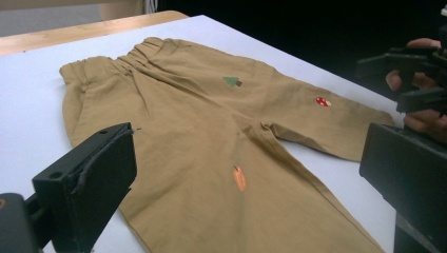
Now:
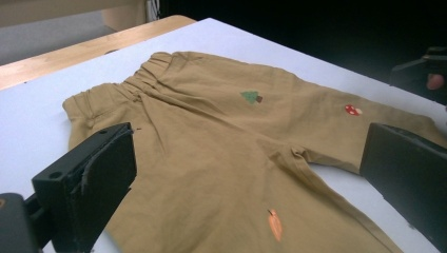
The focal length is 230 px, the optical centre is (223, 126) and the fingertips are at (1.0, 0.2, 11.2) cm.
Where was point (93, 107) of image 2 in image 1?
[87, 75]
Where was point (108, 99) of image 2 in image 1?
[101, 69]
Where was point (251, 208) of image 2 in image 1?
[220, 163]
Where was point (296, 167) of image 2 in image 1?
[264, 137]
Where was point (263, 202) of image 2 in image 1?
[230, 160]
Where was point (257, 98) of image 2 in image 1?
[237, 83]
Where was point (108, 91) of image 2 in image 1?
[102, 62]
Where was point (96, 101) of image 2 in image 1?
[91, 70]
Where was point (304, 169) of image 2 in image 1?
[270, 138]
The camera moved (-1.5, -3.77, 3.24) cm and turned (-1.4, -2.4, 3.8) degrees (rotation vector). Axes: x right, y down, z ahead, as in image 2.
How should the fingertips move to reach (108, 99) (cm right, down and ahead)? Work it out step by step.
Match in image 1: (101, 69)
Lens distortion: small
Corrected for the turn = (101, 69) rotated by (1.4, 2.4, -3.8) degrees = (109, 72)
Shift in y = 72 - 99 = -27 px
Pixels from centre = 72 - 126 = -54 px
Depth = (focal length * move down - pixels from centre * move ahead) / shift = (230 * (-3.77) - (-54) * 3.24) / (-27) = (-867.1 - (-174.96)) / (-27) = -692.14 / (-27) = 25.6 cm
Right of the camera ≈ -13.0 cm
Down from the camera ≈ -3.0 cm
Offset = (right, down, depth) - fingertips = (-13.0, -3.0, 25.6) - (1.0, 0.2, 11.2) = (-14.0, -3.2, 14.4) cm
If I closed now, would that point be between the fingertips? no
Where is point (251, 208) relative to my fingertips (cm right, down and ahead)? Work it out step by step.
Match in image 1: (220, 163)
Lens distortion: small
Corrected for the turn = (220, 163) rotated by (1.4, 2.4, -3.8) degrees = (232, 157)
Shift in y = 157 - 208 = -51 px
Pixels from centre = 157 - 126 = 31 px
Depth = (focal length * move down - pixels from centre * move ahead) / shift = (230 * (-3.77) - 31 * 3.24) / (-51) = (-867.1 - 100.44) / (-51) = -967.54 / (-51) = 19.0 cm
Right of the camera = (x - centre x) * depth / focal length = (251 - 223) * 19.0 / 230 = 2.3 cm
Down from the camera = (y - centre y) * depth / focal length = (208 - 126) * 19.0 / 230 = 6.8 cm
Offset = (right, down, depth) - fingertips = (2.3, 6.8, 19.0) - (1.0, 0.2, 11.2) = (1.3, 6.6, 7.8) cm
If I closed now, would that point be between the fingertips? no
